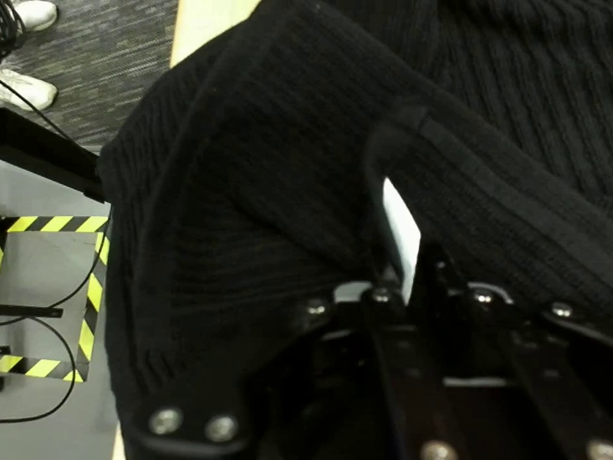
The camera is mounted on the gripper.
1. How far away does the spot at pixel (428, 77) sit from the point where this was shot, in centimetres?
18.5 centimetres
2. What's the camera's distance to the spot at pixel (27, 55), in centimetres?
174.7 centimetres
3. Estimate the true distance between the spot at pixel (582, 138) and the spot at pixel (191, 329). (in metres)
0.164 metres
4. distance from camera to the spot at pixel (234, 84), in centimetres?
18.2 centimetres
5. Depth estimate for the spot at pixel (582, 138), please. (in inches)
6.7 inches
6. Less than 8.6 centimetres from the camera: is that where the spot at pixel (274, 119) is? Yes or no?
no
